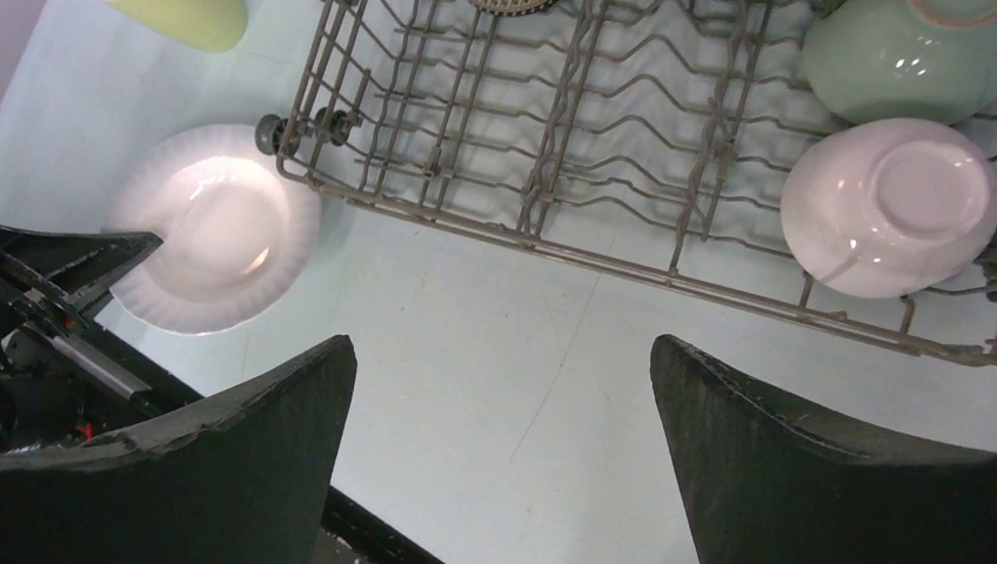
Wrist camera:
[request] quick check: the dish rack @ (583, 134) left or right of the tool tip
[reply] right
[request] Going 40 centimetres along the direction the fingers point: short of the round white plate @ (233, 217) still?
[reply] no
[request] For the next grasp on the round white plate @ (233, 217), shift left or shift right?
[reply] left
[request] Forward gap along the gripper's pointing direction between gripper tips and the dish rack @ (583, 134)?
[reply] 0.251 metres
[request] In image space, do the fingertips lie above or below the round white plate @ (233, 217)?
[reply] below
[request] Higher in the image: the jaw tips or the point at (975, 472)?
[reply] the jaw tips
